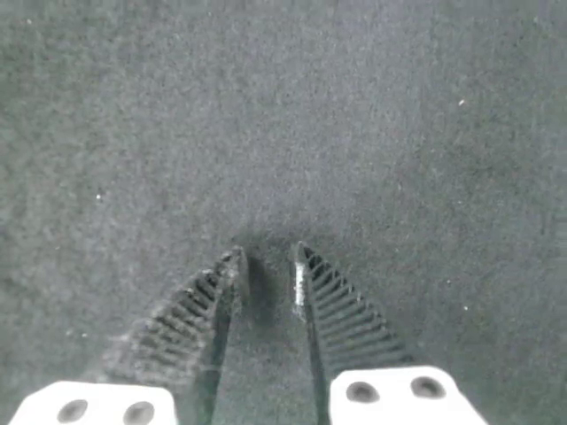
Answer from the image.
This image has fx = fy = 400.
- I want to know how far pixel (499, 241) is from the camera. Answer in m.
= 0.137
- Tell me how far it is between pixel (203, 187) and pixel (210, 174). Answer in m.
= 0.004
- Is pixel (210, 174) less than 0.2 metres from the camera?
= Yes
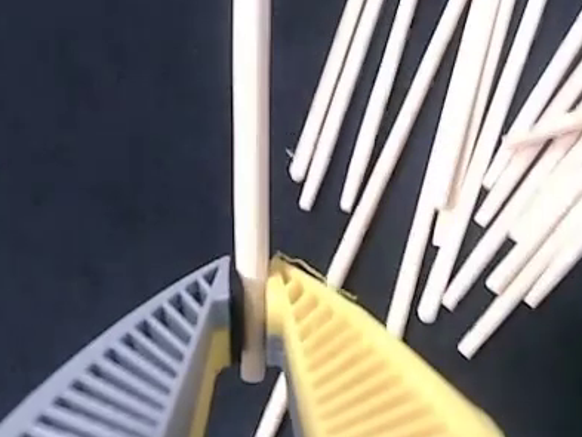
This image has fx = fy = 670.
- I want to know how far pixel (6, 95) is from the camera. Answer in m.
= 0.292
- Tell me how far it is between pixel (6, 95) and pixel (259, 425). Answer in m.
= 0.181
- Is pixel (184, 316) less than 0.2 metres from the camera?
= Yes
